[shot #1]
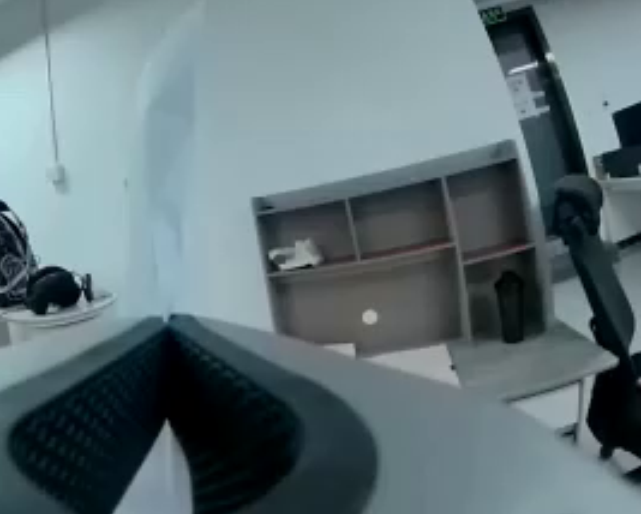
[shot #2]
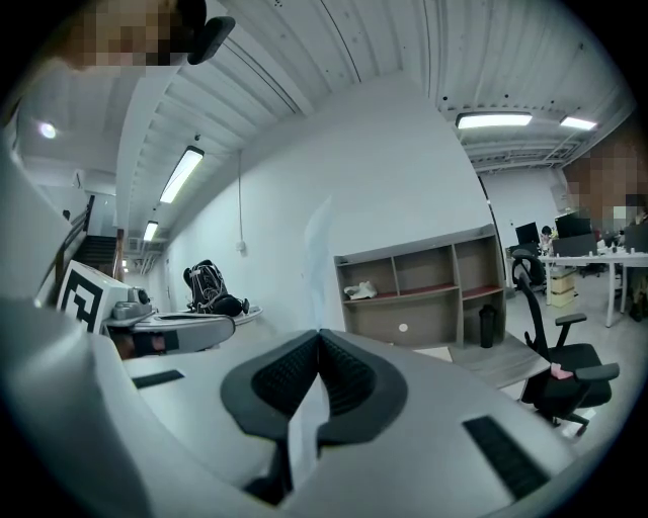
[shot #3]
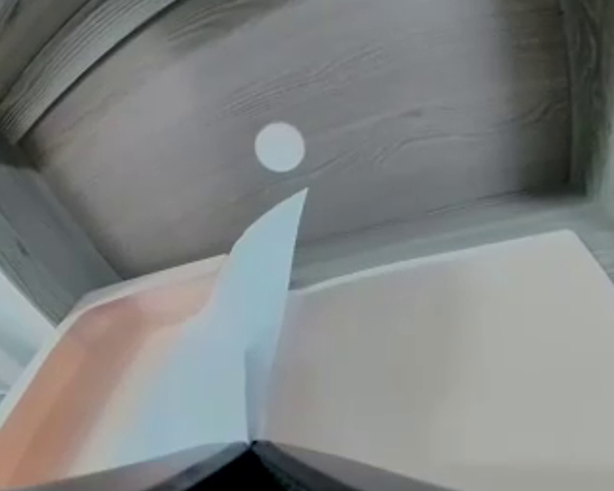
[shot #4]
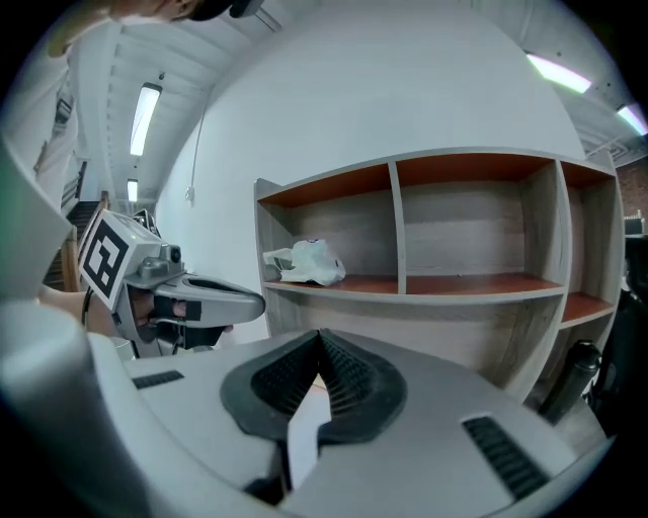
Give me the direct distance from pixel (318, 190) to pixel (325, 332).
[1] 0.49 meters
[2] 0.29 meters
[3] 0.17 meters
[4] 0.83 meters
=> 2
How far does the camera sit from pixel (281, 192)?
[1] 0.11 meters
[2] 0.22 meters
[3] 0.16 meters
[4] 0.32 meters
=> 4
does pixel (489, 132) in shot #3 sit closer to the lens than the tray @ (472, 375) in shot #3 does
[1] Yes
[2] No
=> 2
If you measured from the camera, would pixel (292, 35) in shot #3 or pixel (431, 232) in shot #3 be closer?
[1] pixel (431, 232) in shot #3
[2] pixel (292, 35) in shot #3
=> 2
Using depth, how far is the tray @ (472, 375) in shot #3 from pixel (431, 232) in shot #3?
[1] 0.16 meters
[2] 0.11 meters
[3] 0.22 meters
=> 1
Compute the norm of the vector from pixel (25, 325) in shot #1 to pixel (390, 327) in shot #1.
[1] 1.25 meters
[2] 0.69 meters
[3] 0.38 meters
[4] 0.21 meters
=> 1
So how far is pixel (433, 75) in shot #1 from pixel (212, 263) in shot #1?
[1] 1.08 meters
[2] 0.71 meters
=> 1
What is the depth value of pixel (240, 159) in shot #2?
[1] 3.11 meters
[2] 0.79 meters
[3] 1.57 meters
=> 3
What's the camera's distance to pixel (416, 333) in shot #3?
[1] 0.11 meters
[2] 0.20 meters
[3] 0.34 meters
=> 2
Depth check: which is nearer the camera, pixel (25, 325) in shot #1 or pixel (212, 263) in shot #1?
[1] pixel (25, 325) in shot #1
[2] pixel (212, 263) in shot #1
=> 1
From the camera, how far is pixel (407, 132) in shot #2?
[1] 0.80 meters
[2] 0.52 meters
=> 1
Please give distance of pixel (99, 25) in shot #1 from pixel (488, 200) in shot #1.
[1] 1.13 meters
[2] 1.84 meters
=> 2
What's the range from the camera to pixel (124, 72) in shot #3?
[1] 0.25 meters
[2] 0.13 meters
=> 1
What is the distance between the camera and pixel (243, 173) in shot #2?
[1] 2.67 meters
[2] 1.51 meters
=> 2
